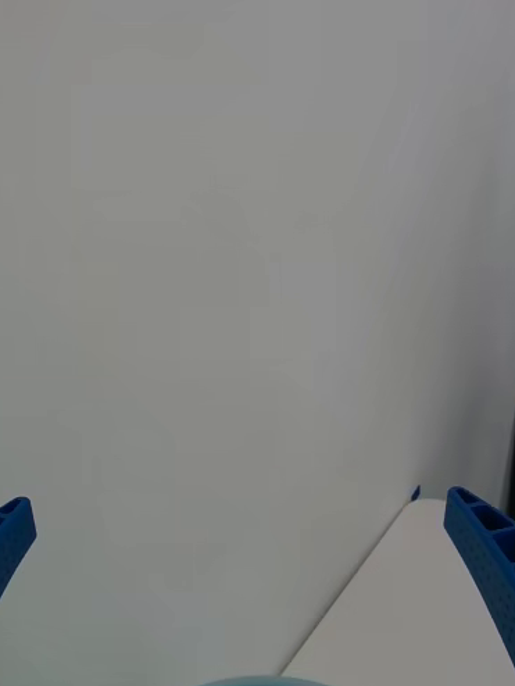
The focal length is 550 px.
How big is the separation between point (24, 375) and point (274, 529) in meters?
0.273

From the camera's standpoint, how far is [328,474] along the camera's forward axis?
51.2 cm

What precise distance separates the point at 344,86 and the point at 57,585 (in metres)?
0.397

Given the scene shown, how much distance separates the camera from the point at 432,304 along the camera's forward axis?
671 millimetres

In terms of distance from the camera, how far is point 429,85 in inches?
22.05

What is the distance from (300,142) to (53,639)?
13.63 inches

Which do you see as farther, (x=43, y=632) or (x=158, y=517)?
(x=158, y=517)

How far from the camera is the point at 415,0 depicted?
0.505 meters

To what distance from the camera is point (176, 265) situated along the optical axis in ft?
1.016

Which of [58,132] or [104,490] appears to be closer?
[58,132]

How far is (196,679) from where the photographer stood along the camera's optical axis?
391 millimetres

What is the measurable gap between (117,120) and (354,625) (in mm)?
499

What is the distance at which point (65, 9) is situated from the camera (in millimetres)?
233

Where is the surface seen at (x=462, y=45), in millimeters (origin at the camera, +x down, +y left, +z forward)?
(-335, -231, 620)

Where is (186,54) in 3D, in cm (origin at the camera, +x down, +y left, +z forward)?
(-15.4, 3.8, 29.2)

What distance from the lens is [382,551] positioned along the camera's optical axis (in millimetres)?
628

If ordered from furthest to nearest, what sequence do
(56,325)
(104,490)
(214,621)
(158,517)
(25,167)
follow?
(214,621) > (158,517) > (104,490) > (56,325) > (25,167)

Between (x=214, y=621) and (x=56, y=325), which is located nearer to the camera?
(x=56, y=325)

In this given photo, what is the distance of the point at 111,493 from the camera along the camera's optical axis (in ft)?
0.974

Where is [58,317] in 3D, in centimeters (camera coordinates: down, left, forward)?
(-1.2, 9.3, 25.3)

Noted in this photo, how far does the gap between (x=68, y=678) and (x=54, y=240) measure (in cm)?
23.6

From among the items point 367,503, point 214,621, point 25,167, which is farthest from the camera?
point 367,503

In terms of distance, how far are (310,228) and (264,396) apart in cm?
13.2
